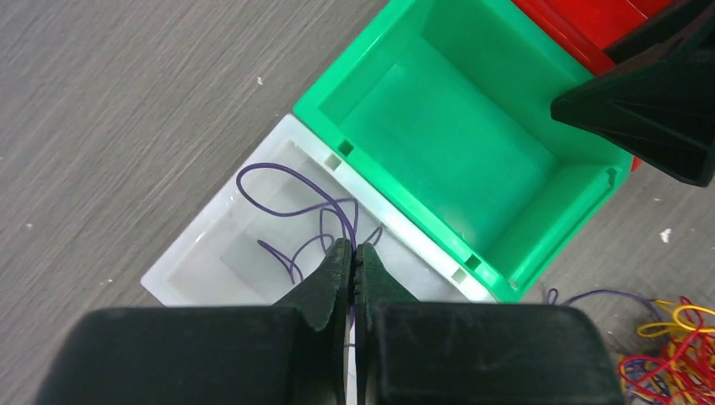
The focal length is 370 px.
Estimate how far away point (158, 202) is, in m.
0.268
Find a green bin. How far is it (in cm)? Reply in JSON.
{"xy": [425, 105], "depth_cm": 26.4}
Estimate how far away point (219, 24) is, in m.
0.266
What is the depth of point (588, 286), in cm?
26.8
